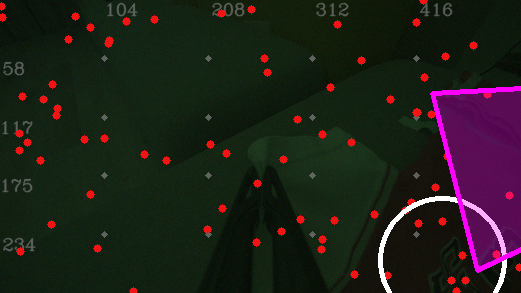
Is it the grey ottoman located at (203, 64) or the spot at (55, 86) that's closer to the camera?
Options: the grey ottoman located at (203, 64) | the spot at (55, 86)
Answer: the grey ottoman located at (203, 64)
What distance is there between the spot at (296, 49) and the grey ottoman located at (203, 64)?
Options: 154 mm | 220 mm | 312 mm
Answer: 312 mm
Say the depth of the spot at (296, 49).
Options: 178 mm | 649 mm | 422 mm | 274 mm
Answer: 649 mm
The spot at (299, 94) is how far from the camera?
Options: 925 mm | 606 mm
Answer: 606 mm
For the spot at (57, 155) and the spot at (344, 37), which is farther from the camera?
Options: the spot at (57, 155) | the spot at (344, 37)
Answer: the spot at (57, 155)
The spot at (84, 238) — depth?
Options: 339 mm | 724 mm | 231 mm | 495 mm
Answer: 231 mm
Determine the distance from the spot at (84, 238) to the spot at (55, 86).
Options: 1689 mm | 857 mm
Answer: 1689 mm
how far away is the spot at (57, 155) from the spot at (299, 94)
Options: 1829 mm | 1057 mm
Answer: 1057 mm
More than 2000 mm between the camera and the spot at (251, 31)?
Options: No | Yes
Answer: No
